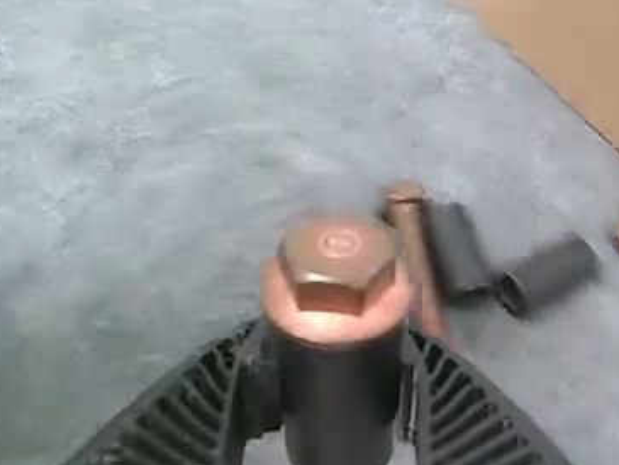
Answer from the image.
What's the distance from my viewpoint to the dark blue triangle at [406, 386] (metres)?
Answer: No dark blue triangle in view, so I can't say.
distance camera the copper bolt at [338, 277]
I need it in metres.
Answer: approximately 0.107 m
